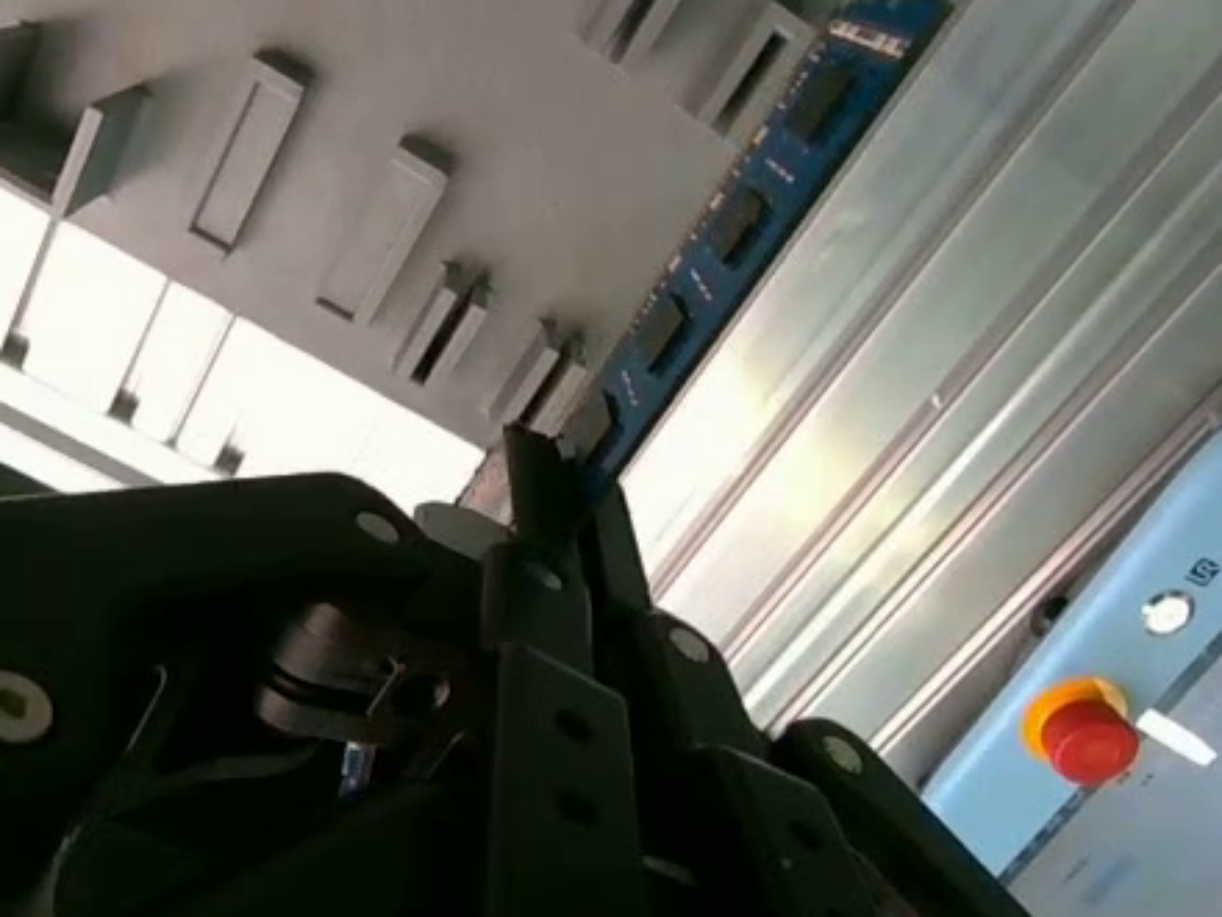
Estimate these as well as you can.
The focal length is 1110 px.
<question>Quick check: width of the red button?
Options: 30 millimetres | 47 millimetres | 19 millimetres</question>
<answer>30 millimetres</answer>
<question>Find the distance between the red button and the camera.
Options: 372 millimetres | 216 millimetres | 640 millimetres</question>
<answer>372 millimetres</answer>
